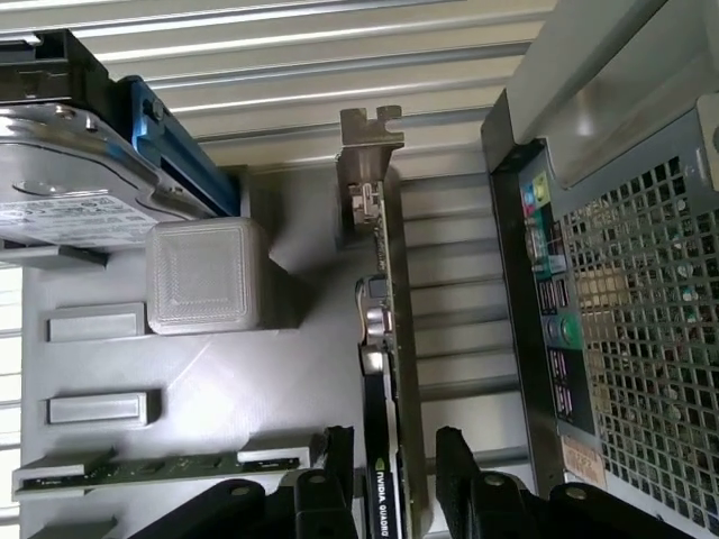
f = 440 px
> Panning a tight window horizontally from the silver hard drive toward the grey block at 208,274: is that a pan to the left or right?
right
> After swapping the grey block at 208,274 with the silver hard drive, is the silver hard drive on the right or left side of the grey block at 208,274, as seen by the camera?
right
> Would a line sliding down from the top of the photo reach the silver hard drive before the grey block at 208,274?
yes
